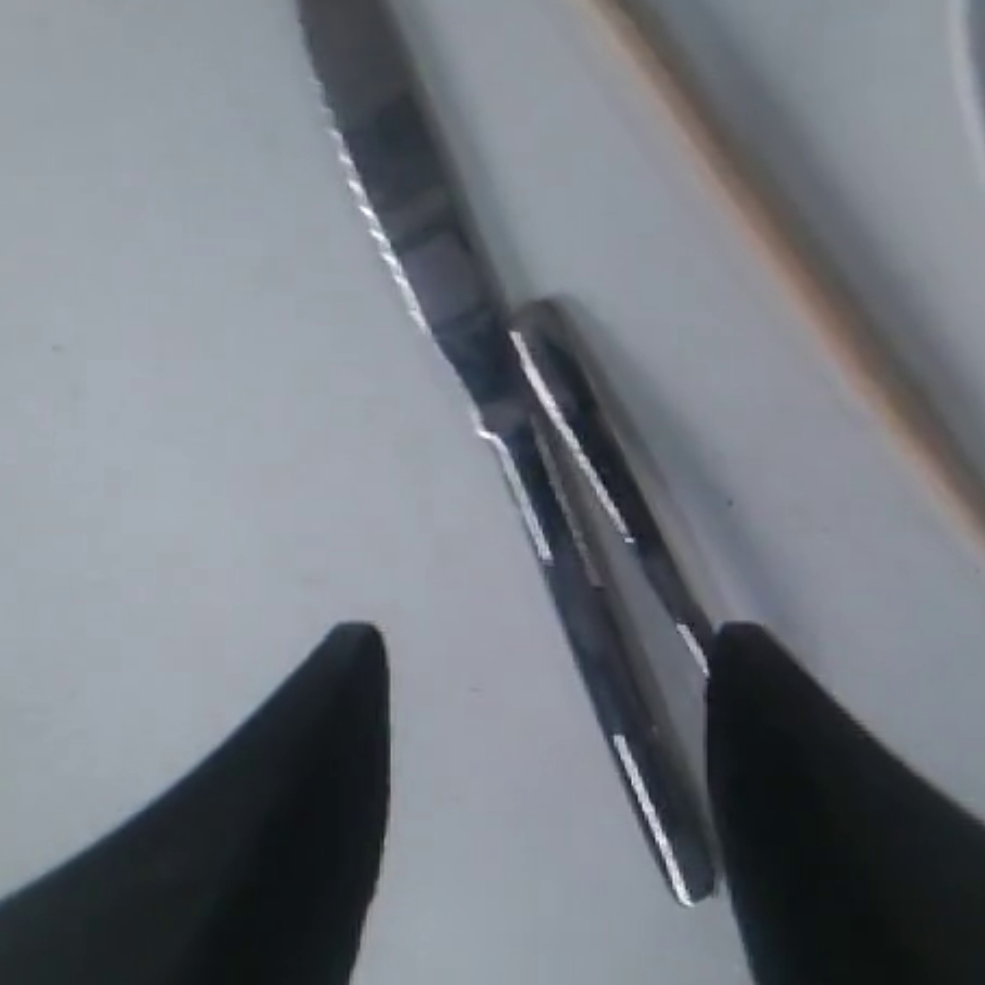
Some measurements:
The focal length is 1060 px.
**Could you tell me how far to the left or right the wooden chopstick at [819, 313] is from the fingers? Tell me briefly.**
Probably 51 mm to the right.

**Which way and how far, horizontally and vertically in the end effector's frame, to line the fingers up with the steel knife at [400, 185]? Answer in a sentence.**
It's 27 mm to the left and 42 mm up.

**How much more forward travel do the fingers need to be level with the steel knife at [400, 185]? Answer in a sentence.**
The steel knife at [400, 185] is 99 mm ahead.

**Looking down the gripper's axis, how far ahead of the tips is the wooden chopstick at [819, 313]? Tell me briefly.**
Looks like 92 mm.

